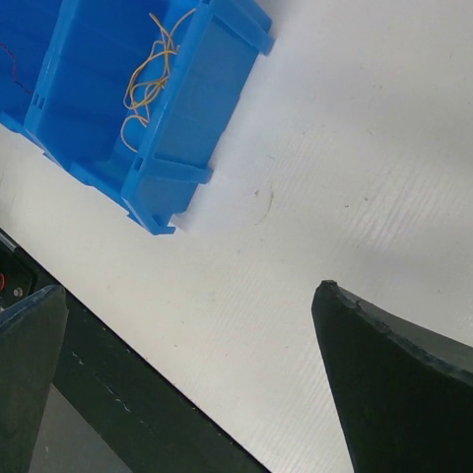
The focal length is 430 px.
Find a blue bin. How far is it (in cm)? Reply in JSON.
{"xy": [106, 33], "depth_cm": 42.1}
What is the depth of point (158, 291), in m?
0.484
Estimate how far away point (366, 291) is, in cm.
36.1
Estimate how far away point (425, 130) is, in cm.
33.3
